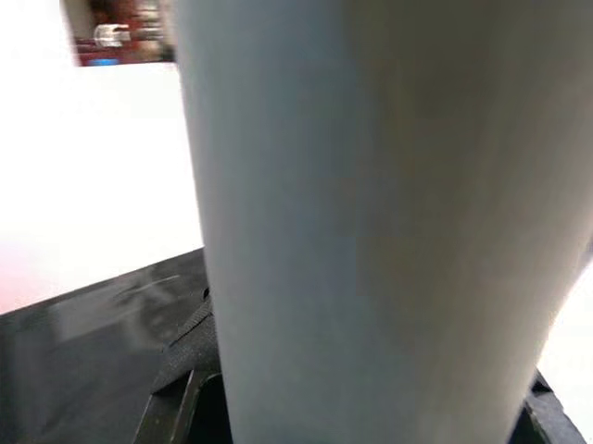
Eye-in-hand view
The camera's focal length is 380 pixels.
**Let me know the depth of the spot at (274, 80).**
4.0cm

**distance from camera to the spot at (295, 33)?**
3.8cm

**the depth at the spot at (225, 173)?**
4.8cm

